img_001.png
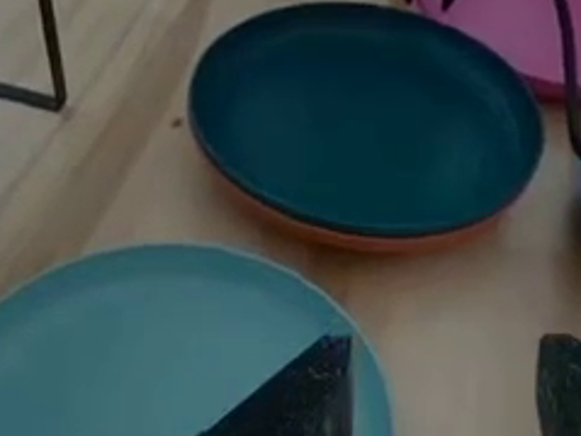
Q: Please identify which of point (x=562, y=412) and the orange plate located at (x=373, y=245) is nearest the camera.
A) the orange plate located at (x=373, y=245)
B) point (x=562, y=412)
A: B)
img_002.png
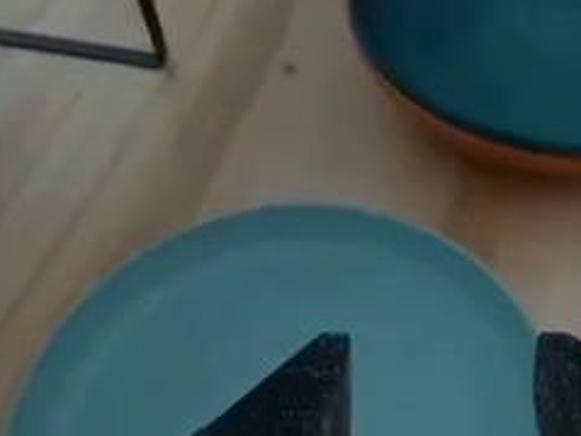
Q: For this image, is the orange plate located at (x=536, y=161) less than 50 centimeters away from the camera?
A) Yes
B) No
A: A)
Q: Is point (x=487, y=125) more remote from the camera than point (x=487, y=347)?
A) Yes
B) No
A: A)
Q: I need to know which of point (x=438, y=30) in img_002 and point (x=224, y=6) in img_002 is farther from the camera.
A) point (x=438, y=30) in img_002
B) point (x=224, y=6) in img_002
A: B)
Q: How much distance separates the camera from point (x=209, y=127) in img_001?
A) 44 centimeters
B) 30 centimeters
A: A)
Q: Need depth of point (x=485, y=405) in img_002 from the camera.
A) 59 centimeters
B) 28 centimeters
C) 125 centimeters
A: B)
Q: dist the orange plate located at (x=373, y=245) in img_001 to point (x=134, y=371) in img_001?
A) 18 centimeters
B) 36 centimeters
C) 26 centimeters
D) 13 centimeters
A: D)
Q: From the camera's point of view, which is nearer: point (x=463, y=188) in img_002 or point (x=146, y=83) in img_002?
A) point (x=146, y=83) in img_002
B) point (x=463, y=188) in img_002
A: B)
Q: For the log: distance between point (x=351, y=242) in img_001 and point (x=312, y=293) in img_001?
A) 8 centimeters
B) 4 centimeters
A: B)
